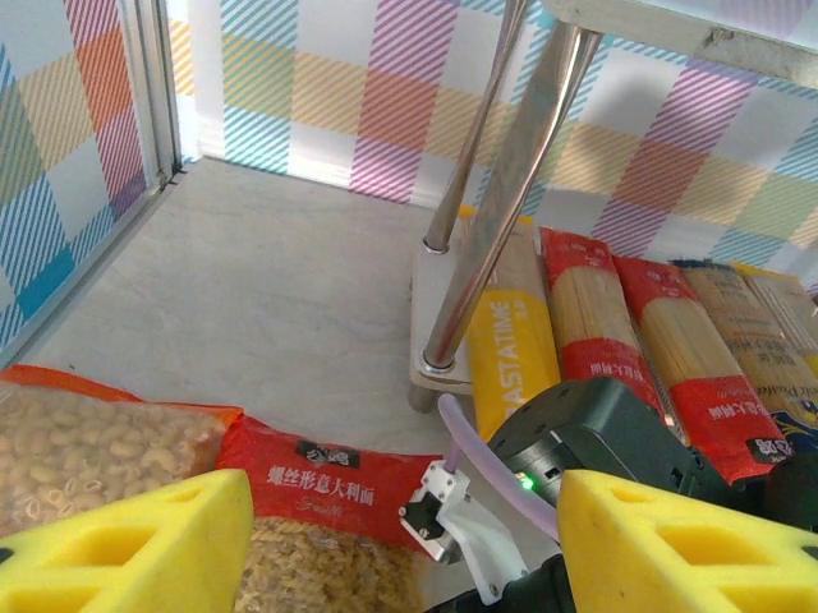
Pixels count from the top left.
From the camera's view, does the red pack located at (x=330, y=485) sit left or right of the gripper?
Left
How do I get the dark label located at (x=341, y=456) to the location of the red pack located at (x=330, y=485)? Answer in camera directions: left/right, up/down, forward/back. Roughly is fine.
Left by 0 cm, down by 1 cm, back by 3 cm
